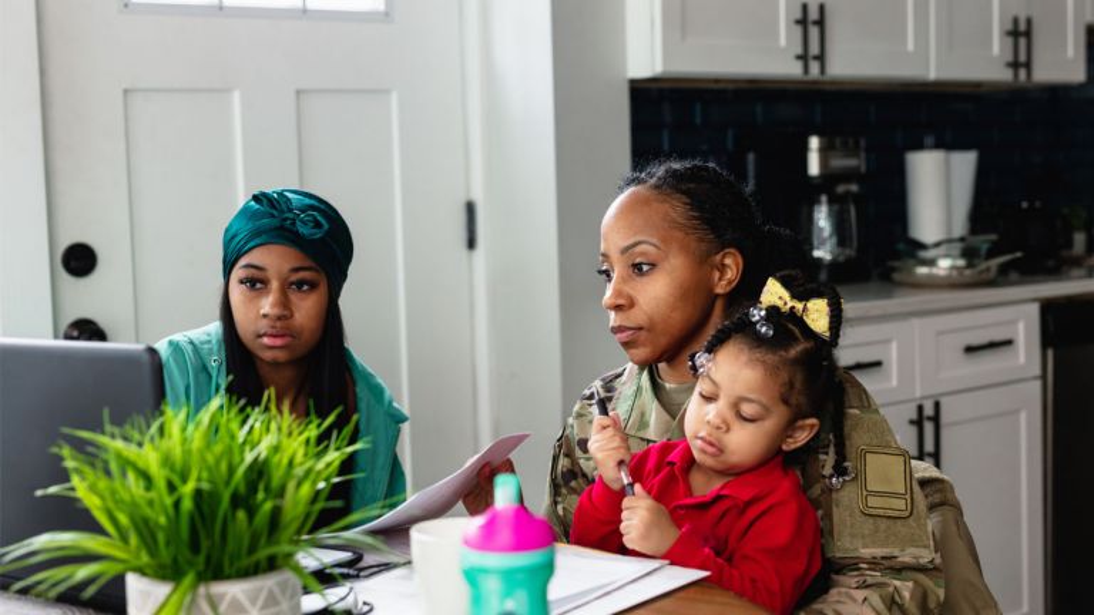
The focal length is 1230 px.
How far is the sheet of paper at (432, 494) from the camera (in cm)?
151.3
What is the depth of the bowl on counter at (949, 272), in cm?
348.2
